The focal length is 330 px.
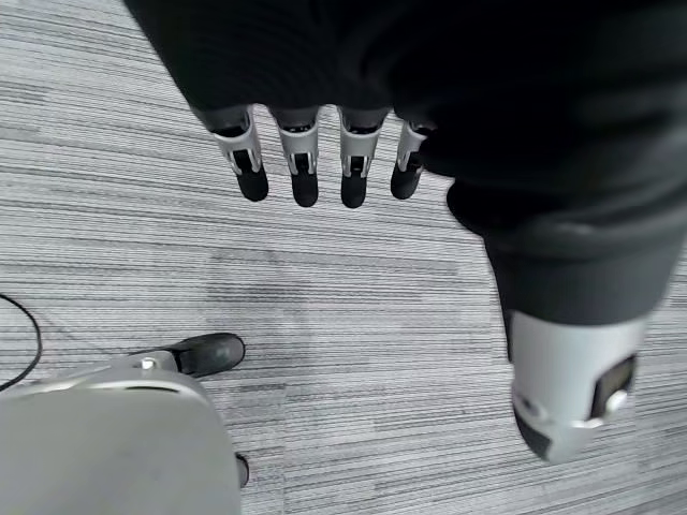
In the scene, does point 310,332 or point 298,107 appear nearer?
point 298,107

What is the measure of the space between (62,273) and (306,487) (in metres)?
0.530

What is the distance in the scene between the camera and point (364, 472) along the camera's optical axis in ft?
2.042

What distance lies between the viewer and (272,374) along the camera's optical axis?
0.591 m

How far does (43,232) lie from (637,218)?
699mm

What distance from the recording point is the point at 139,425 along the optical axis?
0.155 meters

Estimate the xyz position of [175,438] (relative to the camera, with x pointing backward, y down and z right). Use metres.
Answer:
(-0.160, 0.077, -0.083)

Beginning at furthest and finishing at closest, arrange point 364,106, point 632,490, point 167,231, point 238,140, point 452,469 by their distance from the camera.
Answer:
point 632,490 → point 452,469 → point 167,231 → point 238,140 → point 364,106

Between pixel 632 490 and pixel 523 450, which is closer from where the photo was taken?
pixel 523 450

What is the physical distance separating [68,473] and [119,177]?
0.557 metres

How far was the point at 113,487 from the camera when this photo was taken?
14.0 centimetres

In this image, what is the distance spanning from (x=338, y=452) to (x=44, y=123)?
74.1cm

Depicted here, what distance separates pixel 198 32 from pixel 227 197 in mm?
572

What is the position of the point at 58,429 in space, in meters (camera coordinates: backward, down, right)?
(-0.140, 0.064, -0.123)

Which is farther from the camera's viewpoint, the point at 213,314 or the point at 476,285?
the point at 476,285

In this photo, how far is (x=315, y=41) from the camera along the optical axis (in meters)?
0.065

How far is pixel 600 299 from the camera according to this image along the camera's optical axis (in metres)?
0.041

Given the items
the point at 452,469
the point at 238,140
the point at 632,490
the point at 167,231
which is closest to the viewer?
the point at 238,140

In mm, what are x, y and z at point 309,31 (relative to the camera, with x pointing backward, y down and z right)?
(-58, -43, -7)

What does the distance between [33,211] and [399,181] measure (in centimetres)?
62.5

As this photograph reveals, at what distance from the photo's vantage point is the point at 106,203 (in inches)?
21.51

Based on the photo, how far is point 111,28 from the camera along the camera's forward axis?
1.906 ft

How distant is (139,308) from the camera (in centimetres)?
54.1
